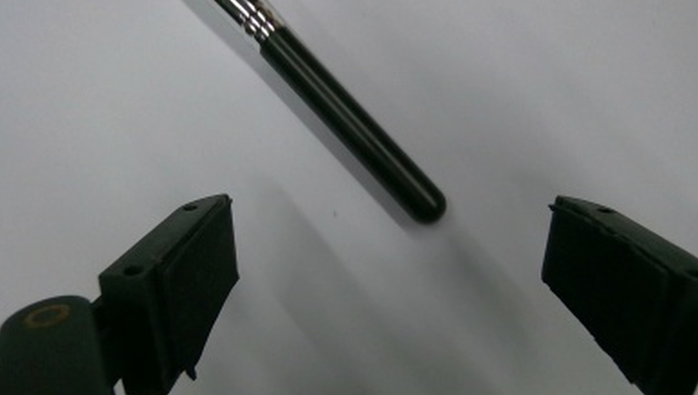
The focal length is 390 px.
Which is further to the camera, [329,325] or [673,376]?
[329,325]

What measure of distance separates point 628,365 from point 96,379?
0.276 ft

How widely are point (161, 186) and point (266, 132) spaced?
37mm

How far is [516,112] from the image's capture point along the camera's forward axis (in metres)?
0.127

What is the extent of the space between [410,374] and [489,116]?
8.5cm

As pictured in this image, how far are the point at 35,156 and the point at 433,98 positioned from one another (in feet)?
0.424

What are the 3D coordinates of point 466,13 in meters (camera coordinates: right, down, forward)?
(0.040, -0.062, 0.131)

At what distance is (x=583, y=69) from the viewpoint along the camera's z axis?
0.129 metres

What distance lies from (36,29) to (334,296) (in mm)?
131

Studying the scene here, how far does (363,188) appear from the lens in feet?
0.407

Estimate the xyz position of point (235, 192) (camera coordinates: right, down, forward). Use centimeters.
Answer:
(-3.6, -0.2, 12.4)

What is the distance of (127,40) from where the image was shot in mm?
130

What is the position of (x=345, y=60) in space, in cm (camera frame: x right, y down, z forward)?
(-0.1, -4.5, 12.9)

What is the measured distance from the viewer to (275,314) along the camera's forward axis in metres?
0.120

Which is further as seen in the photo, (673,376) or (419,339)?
(419,339)

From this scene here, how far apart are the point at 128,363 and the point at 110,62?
10.5cm

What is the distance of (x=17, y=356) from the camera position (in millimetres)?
50

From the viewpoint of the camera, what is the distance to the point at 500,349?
0.388 ft

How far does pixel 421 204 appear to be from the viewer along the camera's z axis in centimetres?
11.2

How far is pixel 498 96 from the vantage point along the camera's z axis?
0.128m

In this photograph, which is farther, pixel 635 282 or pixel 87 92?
pixel 87 92
